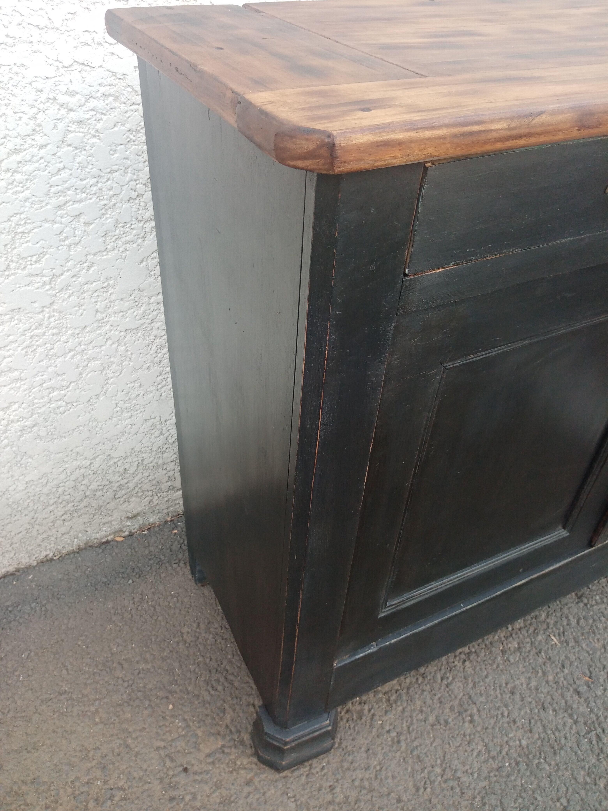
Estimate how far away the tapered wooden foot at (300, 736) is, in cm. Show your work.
Opposite edges: (251, 737), (335, 737)
Actual size ≈ 14.0 cm
Size in the image = 335 - 251 = 84 px
Focal length ≈ 610 px
Distance from the camera = focal length · actual size / size in the image = 610 · 14.0 / 84 = 101.7 cm
